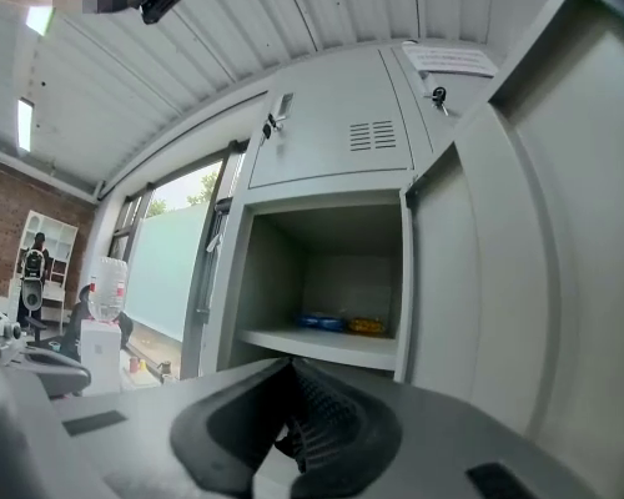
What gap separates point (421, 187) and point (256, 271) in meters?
0.292

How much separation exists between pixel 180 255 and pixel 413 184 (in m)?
1.731

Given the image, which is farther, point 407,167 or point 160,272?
point 160,272

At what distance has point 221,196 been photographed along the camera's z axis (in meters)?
1.373

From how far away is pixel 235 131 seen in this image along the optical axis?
1425 millimetres

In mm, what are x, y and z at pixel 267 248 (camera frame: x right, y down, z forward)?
(-93, -2, 390)

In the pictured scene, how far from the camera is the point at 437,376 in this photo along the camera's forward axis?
0.125 m

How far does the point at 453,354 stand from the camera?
0.114m

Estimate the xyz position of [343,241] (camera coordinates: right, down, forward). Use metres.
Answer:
(0.082, -0.021, 0.486)

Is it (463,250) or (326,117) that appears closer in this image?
(463,250)

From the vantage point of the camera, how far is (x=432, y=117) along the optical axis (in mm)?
241

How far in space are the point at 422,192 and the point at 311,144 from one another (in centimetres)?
19.6

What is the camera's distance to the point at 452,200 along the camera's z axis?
144mm

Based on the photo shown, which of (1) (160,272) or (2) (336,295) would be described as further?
(1) (160,272)

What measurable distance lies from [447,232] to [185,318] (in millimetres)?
1481

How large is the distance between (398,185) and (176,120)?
88.22 inches

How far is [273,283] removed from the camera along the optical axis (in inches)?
16.71

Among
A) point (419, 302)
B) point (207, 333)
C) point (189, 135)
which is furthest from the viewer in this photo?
point (189, 135)

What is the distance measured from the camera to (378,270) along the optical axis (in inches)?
22.98

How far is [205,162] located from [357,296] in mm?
1913

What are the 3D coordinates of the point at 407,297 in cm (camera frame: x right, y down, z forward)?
(10.2, 5.0, 18.6)

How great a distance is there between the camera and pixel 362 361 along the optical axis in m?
0.226

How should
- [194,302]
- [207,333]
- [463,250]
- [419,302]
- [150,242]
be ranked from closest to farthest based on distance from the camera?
1. [463,250]
2. [419,302]
3. [207,333]
4. [194,302]
5. [150,242]
